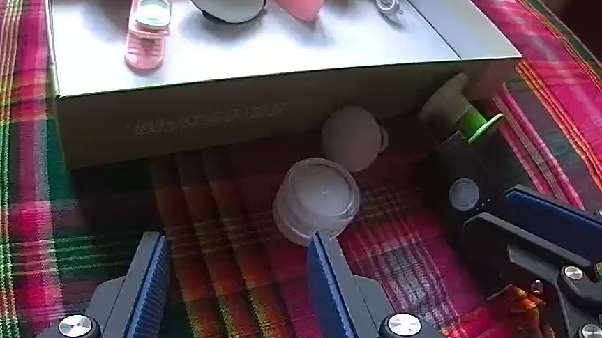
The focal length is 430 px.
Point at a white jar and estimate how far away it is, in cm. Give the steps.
Position in the image: (317, 198)
Opposite edges: (290, 240), (340, 166)
Apparent size = sqrt((340 - 290)**2 + (240 - 166)**2) = 89 px
Physical size ~ 3.1 cm
Distance from the camera = focal length * physical size / apparent size = 430 * 3.1 / 89 = 15.0 cm
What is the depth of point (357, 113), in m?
0.164
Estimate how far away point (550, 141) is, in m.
0.227
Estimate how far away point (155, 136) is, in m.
0.145
